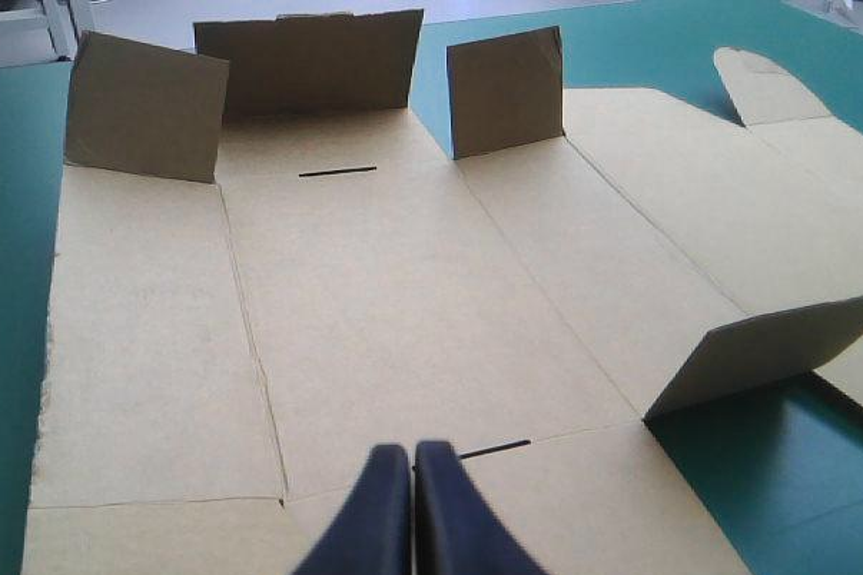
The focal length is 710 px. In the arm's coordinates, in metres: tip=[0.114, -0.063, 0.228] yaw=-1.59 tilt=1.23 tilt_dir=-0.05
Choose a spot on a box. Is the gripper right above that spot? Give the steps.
Box: pixel (384, 313)
Going straight down, the gripper lands: below the image
Error right in the image: about 0.001 m
Error up in the image: about 0.244 m
Image right, in the arm's axes = (cos(yaw), sin(yaw)) = (cos(-1.59), sin(-1.59)) = (-0.019, -1.000)
Image up, in the arm's axes = (-sin(yaw), cos(yaw)) = (1.000, -0.019)
Move = error right * image right + error up * image up = 0.001 * (-0.019, -1.000) + 0.244 * (1.000, -0.019) = (0.244, -0.006) m
New position = tip + move = (0.114, -0.063) + (0.244, -0.006) = (0.358, -0.069) m
Length of the move = sqrt(0.244^2 + (-0.006)^2) = 0.244 m
Lined up (within 0.02 m)? 0.244 >= 0.02, so no
